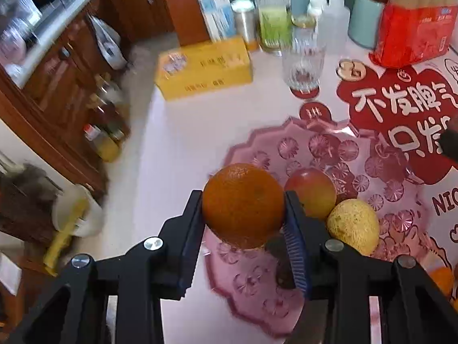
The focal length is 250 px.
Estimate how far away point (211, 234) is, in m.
0.26
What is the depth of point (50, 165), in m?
0.89
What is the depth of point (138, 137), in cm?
139.1
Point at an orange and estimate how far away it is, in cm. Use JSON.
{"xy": [242, 201], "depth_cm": 9.7}
